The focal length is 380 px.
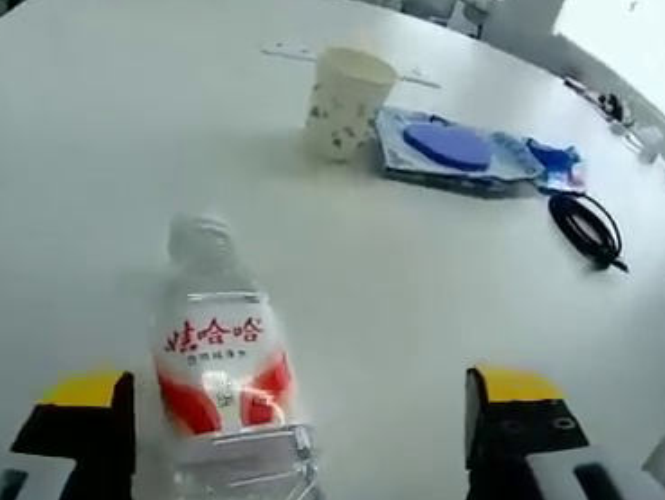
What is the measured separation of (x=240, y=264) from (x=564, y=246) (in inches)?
12.86

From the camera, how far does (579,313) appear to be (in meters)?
0.282

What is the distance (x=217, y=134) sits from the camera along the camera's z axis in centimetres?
29.1

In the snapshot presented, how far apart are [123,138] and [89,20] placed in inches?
13.36

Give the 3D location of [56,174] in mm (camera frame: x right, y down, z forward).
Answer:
(-190, -48, 209)

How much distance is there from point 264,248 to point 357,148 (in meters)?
0.137

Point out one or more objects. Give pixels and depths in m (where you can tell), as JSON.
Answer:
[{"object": "paper cup", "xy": [346, 103], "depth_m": 0.271}, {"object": "coiled black cable", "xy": [590, 226]}, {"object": "clear water bottle", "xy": [231, 410]}, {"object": "white table", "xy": [36, 175], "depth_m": 0.201}, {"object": "thin white strip", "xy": [298, 53], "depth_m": 0.474}]

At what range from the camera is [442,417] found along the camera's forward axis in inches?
7.37

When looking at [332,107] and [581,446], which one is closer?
[581,446]

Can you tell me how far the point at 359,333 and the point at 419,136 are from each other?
0.234m

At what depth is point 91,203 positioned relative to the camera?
20.5 centimetres

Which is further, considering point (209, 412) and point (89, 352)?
point (89, 352)

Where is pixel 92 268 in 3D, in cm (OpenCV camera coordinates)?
(-13.0, 1.3, 17.9)

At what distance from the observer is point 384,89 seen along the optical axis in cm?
26.8

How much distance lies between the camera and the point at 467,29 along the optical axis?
8.829ft

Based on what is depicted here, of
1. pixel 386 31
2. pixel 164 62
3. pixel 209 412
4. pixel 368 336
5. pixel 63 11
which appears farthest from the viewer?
pixel 386 31

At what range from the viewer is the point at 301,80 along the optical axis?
0.410m

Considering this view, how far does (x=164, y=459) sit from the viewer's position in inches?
5.24
